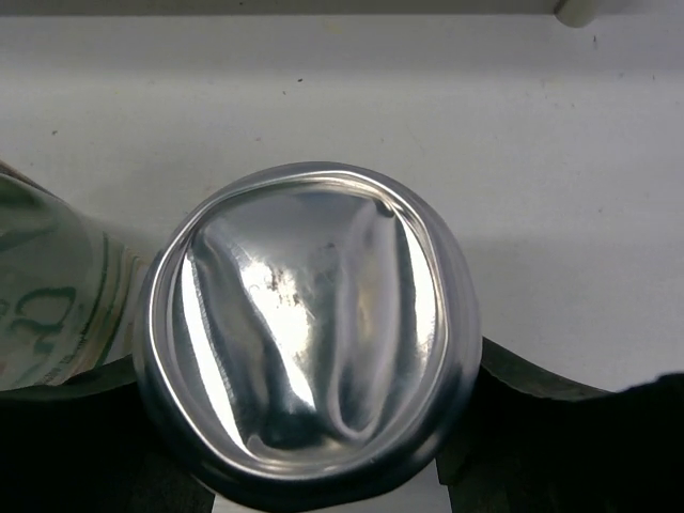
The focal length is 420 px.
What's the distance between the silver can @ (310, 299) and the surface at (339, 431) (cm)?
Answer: Around 2.5 cm.
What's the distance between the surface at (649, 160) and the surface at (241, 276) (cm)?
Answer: Around 26.0 cm.
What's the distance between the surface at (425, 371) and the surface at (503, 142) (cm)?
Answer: Around 20.5 cm.
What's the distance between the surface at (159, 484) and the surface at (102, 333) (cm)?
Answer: Around 6.2 cm.
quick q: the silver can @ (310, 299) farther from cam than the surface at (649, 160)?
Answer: no
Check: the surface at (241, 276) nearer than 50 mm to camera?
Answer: no
